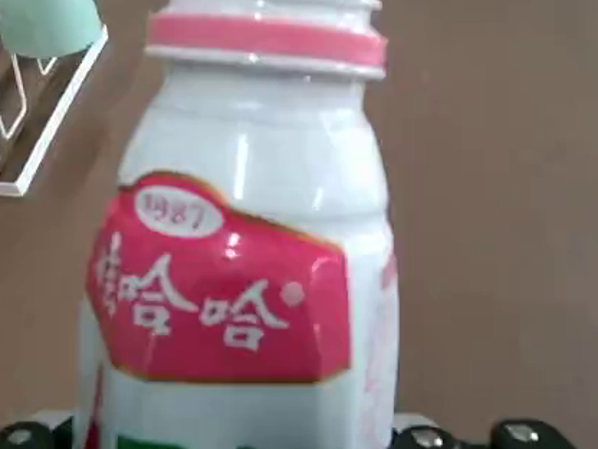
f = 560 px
From the camera, how far is the surface at 253,387, in inches? Digits only. Answer: 3.1
I want to know how far the surface at 48,134 is from the camera. In inches, please. Digits only. Answer: 17.7
Estimate how far from the lens the surface at 489,300 is. In inches, please. Digits only. Answer: 15.1
Which is nearer in depth, the surface at 535,88 or the surface at 232,246? Answer: surface at 232,246
distance camera the surface at 565,194
In inches, please. Digits only. Answer: 17.7
Along the viewing direction, how far away is the surface at 454,282, in inches? Digits only. Answer: 15.4
